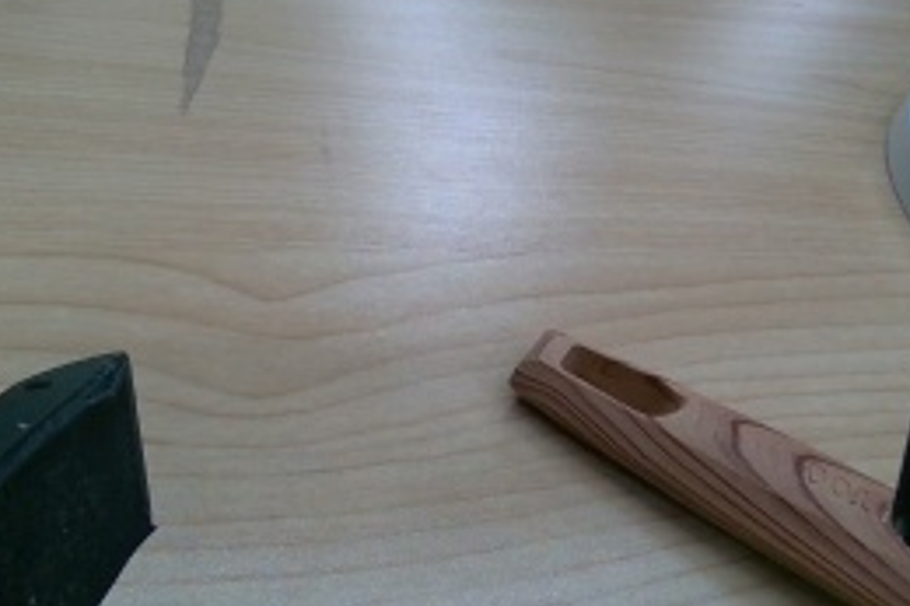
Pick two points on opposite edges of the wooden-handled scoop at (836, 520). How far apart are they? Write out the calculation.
Physical span ≈ 2.0 cm
Edge pixels: (804, 575), (863, 475)
Span in pixels = √((863 − 804)² + (575 − 475)²) = 116 px
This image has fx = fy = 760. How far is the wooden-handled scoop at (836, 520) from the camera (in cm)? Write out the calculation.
Distance from the camera = focal length × physical span ÷ span in pixels = 760 × 2.0 ÷ 116 = 13.1 cm
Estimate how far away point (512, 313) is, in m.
0.167
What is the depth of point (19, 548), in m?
0.065
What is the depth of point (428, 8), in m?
0.256
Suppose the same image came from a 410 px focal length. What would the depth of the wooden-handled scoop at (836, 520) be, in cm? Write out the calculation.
Distance from the camera = focal length × physical span ÷ span in pixels = 410 × 2.0 ÷ 116 = 7.1 cm
